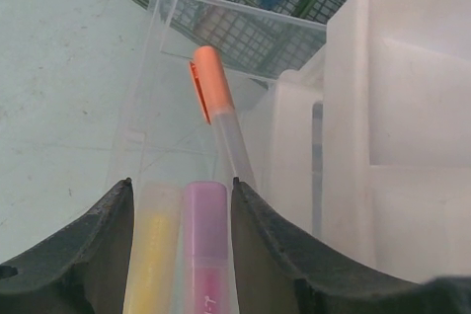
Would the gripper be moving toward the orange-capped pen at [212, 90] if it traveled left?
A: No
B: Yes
A
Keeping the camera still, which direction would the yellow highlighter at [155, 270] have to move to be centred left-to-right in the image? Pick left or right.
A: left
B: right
B
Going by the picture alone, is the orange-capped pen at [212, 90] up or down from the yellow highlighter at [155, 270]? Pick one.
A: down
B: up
B
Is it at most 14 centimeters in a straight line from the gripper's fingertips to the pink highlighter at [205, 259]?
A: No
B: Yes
B
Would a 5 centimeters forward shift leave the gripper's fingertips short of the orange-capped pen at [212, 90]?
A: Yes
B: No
A
